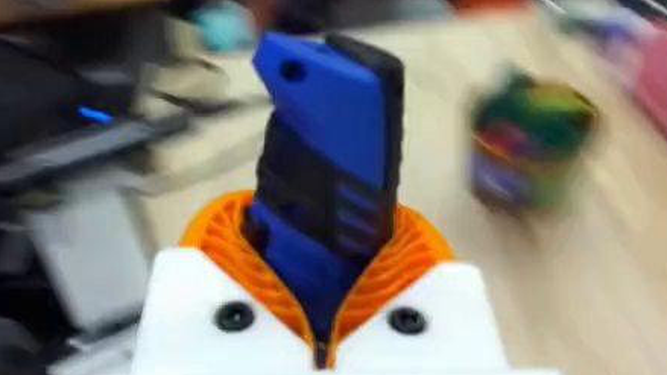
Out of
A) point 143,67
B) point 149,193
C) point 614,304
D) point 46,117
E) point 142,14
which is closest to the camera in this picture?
point 614,304

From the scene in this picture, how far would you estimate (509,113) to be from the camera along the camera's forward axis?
2.110 ft

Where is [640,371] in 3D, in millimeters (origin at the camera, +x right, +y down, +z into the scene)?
(270, 162, 511)

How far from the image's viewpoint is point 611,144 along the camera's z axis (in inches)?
27.65

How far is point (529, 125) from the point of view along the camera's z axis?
25.29 inches

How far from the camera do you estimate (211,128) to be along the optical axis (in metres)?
0.779

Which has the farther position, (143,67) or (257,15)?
(257,15)

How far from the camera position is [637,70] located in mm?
738

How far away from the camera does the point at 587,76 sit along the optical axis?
0.807 metres

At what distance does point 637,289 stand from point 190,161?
0.535 m

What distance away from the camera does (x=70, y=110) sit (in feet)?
2.596

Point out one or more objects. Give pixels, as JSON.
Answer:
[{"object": "screwdriver", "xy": [324, 158]}]

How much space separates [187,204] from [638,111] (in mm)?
593

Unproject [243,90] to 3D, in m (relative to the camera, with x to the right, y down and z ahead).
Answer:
(-0.136, -0.147, 0.828)

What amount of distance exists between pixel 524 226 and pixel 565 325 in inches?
4.73

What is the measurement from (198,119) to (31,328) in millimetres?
418

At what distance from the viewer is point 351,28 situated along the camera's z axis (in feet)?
3.972

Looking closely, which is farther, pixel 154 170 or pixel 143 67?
pixel 143 67
